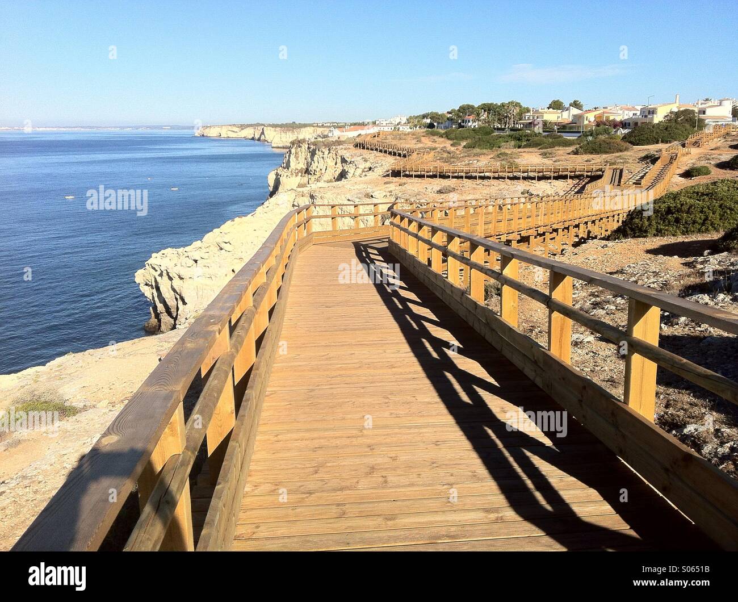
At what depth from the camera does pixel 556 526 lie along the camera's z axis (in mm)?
3377

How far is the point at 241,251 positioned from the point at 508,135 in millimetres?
56975

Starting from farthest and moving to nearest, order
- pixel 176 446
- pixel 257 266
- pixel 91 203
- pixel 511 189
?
pixel 91 203 > pixel 511 189 > pixel 257 266 > pixel 176 446

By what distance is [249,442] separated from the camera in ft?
13.9

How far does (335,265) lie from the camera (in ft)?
47.6

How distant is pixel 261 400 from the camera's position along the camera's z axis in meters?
5.23

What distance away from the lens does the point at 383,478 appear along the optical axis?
4.04m

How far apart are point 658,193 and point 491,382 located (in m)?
31.5

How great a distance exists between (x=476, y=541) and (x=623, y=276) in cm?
1450

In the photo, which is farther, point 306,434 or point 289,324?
point 289,324

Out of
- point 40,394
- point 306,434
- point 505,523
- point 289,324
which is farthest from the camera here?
point 40,394

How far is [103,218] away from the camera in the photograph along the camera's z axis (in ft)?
222

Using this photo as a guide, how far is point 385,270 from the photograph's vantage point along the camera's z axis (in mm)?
13734

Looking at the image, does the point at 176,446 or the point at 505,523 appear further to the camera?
the point at 505,523

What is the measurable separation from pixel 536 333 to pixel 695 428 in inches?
183

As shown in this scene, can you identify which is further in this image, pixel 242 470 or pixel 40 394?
pixel 40 394

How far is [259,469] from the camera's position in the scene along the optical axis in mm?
4180

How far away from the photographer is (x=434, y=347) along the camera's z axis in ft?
24.0

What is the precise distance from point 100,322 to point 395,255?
22.5 metres

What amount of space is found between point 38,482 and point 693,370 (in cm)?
946

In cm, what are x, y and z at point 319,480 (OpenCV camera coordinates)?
(-32, 115, 402)

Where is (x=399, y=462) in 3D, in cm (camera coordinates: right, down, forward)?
(21, 110, 427)

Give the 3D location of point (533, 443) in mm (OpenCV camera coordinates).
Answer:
(1195, 1030, 4523)
